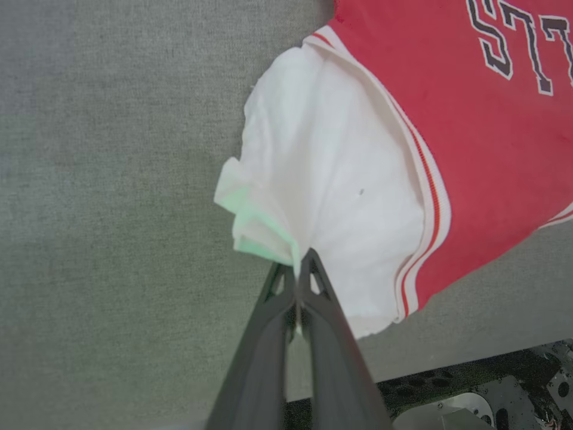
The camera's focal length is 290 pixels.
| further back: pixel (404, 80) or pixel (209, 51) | pixel (404, 80) |
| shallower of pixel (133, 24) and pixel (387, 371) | pixel (133, 24) |
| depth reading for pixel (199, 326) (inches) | 6.8 |
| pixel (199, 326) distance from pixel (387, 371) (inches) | 4.9 |
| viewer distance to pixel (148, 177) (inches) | 6.2 |
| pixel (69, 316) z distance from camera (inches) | 6.3 |
